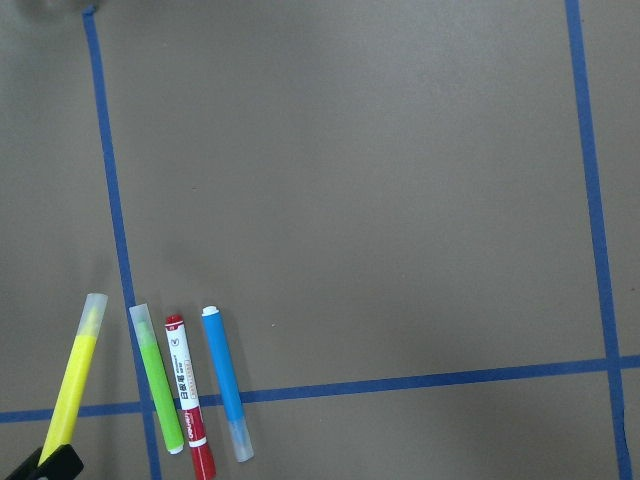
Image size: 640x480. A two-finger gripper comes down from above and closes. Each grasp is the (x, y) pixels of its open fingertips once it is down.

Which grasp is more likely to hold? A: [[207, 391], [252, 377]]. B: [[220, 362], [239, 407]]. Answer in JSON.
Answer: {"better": "A", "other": "too_narrow"}

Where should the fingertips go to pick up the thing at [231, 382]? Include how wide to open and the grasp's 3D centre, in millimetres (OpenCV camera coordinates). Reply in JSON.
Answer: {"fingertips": [[209, 385], [248, 377]], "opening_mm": 36, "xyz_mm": [-79, 124, 401]}

